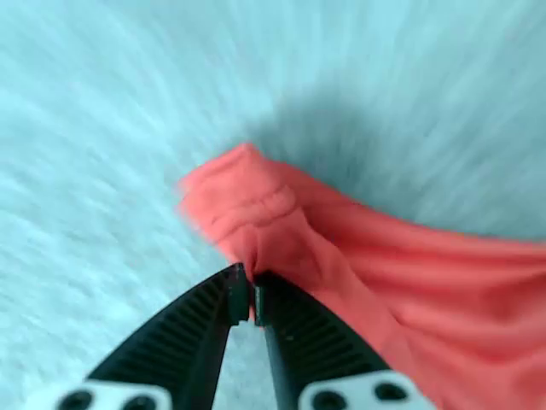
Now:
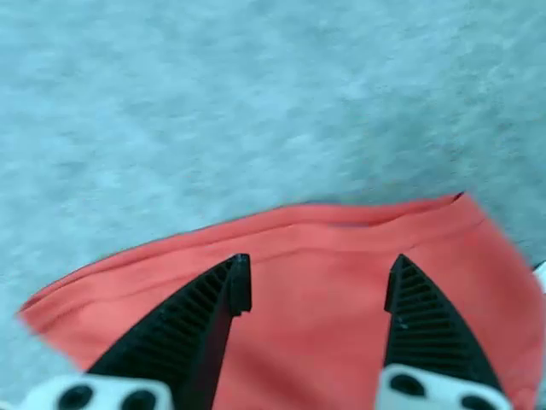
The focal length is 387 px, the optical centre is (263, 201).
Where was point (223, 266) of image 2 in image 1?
on the gripper
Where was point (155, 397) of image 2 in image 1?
on the gripper
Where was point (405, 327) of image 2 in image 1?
on the gripper
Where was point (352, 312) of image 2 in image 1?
hidden
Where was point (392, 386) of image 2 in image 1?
on the gripper
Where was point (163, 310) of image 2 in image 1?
on the gripper
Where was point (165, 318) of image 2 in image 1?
on the gripper
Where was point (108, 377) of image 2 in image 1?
on the gripper
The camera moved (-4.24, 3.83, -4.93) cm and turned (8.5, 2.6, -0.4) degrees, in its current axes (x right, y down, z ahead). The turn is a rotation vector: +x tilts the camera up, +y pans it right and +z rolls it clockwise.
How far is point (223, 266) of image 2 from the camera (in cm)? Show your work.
Same point in image 1: it moves with the camera, so can't triangulate
Depth ≈ 12.6 cm
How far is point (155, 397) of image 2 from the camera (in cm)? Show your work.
Same point in image 1: it moves with the camera, so can't triangulate
Depth ≈ 7.3 cm
